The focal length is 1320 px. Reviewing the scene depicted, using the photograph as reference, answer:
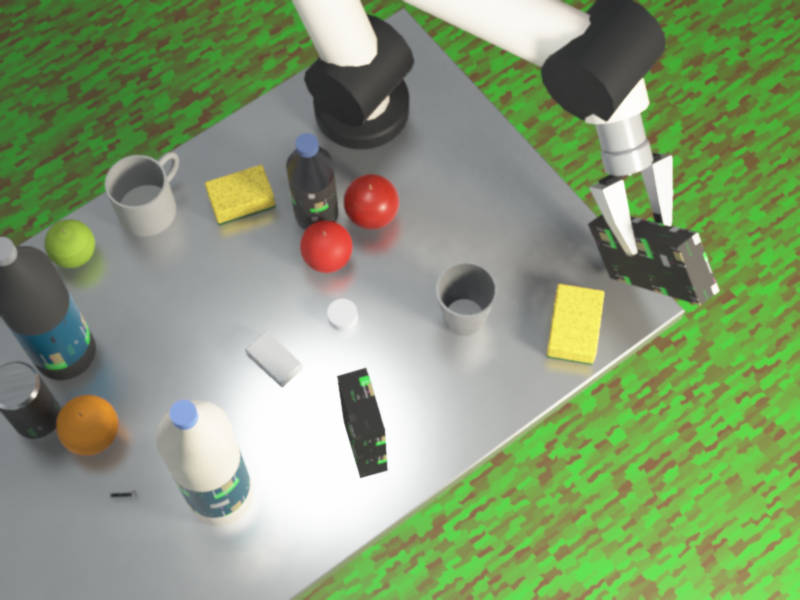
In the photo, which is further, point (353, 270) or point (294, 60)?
point (294, 60)

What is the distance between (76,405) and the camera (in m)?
1.725

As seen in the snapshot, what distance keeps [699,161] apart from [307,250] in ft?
4.645

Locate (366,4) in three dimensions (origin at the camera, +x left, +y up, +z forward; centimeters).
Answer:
(8.0, 70.7, 316.8)

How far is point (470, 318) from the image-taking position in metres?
1.757

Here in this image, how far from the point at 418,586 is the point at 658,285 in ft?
3.445

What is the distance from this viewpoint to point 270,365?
1.797m

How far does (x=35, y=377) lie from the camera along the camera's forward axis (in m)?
1.688

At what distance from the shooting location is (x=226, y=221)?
1.912 m

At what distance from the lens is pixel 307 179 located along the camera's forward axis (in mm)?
1781

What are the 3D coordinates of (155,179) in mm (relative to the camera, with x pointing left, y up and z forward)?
(354, 175, 1919)

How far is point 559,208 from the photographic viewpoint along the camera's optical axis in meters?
1.922

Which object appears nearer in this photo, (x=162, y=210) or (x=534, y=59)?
(x=534, y=59)

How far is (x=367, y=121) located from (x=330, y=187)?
0.173 metres

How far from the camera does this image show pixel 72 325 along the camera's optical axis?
1.719 m

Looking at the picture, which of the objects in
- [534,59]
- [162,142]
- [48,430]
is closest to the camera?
[534,59]

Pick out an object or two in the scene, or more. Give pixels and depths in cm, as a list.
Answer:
- sponge (240,194): 189.6 cm
- bottle (43,313): 163.6 cm

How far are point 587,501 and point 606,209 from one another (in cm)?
107.7
